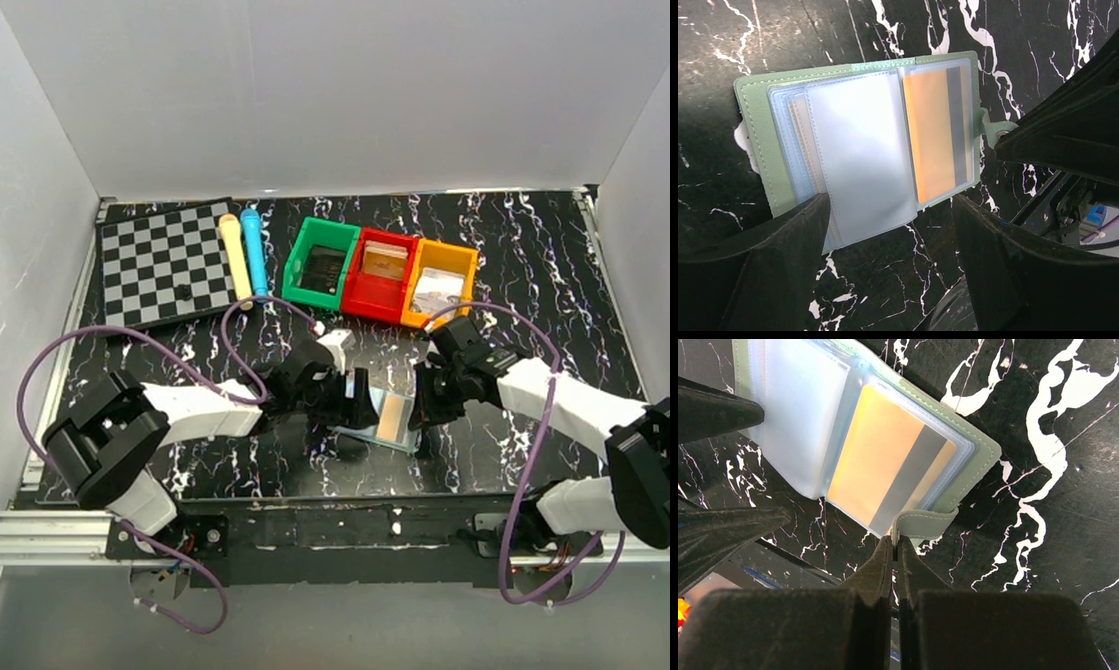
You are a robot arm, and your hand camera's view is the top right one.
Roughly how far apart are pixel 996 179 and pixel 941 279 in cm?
10.1

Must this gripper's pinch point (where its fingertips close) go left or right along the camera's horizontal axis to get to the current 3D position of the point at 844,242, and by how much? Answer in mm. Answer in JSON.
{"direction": "left", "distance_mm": 28}

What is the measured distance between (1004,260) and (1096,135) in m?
0.108

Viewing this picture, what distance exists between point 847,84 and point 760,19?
49 millimetres

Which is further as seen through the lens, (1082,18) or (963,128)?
(1082,18)

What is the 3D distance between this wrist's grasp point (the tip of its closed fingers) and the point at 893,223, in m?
0.033

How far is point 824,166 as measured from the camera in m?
0.146

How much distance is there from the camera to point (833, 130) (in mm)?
144

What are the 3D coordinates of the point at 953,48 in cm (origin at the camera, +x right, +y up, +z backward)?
(4.2, 8.4, -19.1)

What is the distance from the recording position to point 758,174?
0.448 feet

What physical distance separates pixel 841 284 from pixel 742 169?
3.77 inches

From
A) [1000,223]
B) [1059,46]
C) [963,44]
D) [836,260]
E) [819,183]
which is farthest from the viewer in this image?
[1059,46]

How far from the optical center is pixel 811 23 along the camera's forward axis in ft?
0.451

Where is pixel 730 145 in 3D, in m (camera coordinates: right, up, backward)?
(-0.078, 0.010, -0.127)

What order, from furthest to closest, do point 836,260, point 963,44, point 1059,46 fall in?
1. point 1059,46
2. point 963,44
3. point 836,260

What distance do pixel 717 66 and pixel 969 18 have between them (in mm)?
166

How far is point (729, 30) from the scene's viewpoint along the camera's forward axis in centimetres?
11.9

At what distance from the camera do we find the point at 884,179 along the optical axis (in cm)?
16.4

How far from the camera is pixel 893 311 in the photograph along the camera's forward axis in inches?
8.08

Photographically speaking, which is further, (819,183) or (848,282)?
(848,282)

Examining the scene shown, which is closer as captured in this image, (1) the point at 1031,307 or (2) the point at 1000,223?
(1) the point at 1031,307

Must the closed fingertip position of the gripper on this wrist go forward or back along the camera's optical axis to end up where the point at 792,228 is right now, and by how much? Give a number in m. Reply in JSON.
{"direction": "back", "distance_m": 0.055}

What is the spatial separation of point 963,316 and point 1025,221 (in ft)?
0.391

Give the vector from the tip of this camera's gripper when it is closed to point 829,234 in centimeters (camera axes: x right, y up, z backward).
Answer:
(-3.5, -2.1, -0.7)

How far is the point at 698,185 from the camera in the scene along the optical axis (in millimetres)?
123

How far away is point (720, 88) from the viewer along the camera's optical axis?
0.121m

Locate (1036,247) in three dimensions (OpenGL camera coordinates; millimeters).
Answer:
(41, -23, -76)
